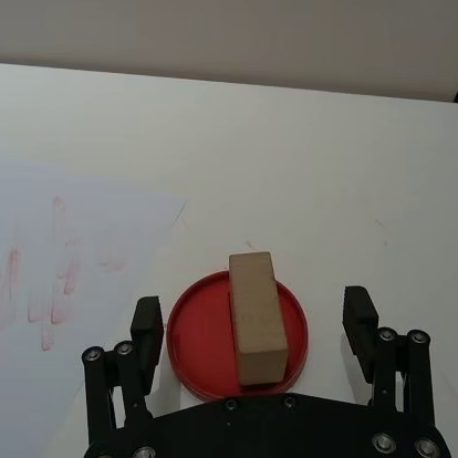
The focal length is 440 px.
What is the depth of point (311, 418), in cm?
10.8
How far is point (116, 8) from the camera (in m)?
0.35
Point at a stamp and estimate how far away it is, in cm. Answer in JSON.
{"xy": [257, 318], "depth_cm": 17.6}
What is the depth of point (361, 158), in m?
0.30
